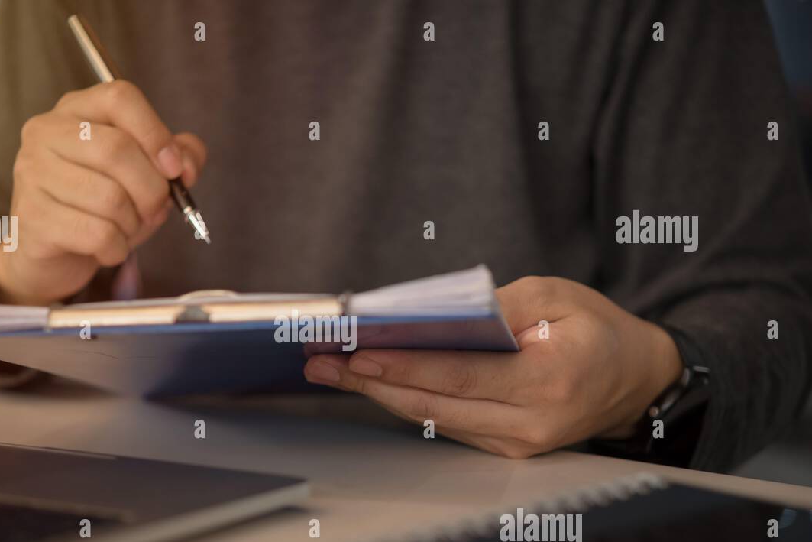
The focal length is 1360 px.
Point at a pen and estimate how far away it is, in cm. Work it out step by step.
Location: (111, 75)
Endpoints: (73, 15), (208, 241)
Size in pixels = √((208 - 73)² + (241 - 15)²) = 263 px
Physical size ≈ 11.6 cm
Distance = focal length · physical size / size in pixels = 1360 · 11.6 / 263 = 60.0 cm
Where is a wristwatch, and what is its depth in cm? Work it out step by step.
Location: (669, 426)
Endpoints: (625, 459), (708, 386)
Size in pixels = √((708 - 625)² + (459 - 386)²) = 111 px
Physical size ≈ 4.4 cm
Distance = focal length · physical size / size in pixels = 1360 · 4.4 / 111 = 53.9 cm
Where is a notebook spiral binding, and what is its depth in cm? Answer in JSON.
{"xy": [445, 535], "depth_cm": 39.4}
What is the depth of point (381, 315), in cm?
40.3
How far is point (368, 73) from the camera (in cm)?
71.2
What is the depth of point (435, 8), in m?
0.713
